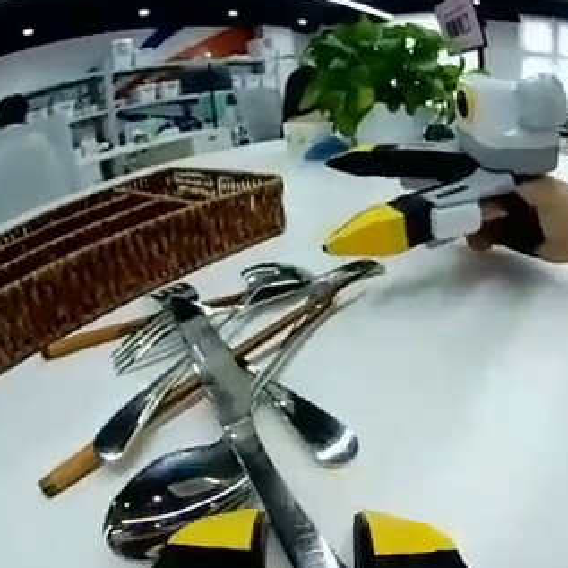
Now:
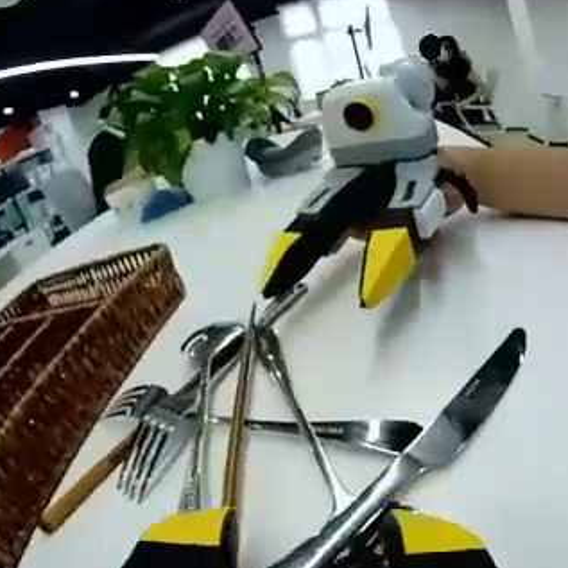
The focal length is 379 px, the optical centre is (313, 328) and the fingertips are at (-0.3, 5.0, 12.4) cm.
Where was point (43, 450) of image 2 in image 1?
[79, 296]
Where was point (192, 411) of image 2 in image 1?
[212, 325]
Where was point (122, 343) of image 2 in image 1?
[196, 245]
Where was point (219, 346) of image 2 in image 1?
[273, 283]
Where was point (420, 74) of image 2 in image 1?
[551, 99]
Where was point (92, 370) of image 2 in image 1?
[156, 254]
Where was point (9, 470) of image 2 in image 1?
[44, 296]
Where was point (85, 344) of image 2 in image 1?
[160, 231]
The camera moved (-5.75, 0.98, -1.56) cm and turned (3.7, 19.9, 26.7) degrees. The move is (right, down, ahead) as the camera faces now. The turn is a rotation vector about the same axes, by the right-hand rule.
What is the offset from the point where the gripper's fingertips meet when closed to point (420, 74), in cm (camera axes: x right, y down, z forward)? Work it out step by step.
Match in image 1: (551, 99)
Lens distortion: too large to triangulate
Depth: about 21.9 cm
Right of the camera: about 7.6 cm
Down from the camera: about -18.2 cm
Offset = (right, down, depth) - fingertips = (7.6, -18.2, 21.9) - (-0.3, 5.0, 12.4) = (7.9, -23.2, 9.5) cm
Between the fingers? no
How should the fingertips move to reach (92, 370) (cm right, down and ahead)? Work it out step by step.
Match in image 1: (156, 254)
Lens distortion: too large to triangulate
Depth: about 22.1 cm
Right of the camera: about -14.8 cm
Down from the camera: about 2.8 cm
Offset = (right, down, depth) - fingertips = (-14.8, 2.8, 22.1) - (-0.3, 5.0, 12.4) = (-14.5, -2.2, 9.7) cm
Between the fingers? no
